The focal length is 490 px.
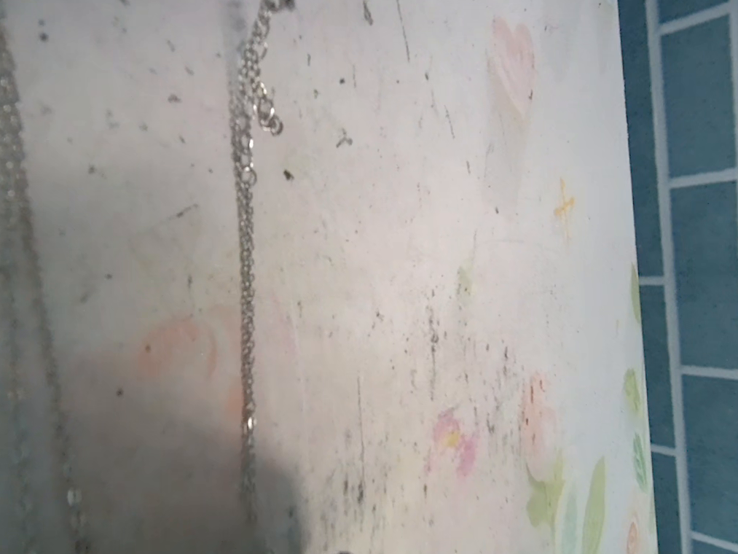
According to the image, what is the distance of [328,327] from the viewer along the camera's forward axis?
0.108m

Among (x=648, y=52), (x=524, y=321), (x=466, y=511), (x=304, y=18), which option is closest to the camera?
(x=304, y=18)

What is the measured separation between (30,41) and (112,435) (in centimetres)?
5.4

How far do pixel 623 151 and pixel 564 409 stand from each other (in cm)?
15.2

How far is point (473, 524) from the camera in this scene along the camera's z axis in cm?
15.9

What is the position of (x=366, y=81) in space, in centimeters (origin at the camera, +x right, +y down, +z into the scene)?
(-0.1, -4.4, 12.0)

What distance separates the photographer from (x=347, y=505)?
11.2cm

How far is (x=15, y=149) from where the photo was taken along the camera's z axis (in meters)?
0.061

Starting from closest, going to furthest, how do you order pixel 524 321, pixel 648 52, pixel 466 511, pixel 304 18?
pixel 304 18 → pixel 466 511 → pixel 524 321 → pixel 648 52

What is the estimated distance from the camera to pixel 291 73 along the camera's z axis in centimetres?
10.1

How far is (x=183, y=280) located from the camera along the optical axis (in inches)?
3.16

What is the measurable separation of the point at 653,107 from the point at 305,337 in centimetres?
33.2

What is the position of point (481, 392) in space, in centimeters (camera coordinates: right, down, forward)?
(3.5, 3.5, 16.3)

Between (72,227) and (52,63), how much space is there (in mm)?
22

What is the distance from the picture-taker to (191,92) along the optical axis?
0.082m

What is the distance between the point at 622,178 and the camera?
0.962 feet

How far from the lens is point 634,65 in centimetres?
34.5

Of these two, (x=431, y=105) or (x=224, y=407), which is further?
(x=431, y=105)

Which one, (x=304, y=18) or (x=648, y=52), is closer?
(x=304, y=18)

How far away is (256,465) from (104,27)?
7.5 centimetres

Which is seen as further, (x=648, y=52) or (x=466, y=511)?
(x=648, y=52)

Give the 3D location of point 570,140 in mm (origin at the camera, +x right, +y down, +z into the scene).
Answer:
(86, -55, 228)

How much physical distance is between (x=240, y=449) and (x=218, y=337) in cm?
2.0
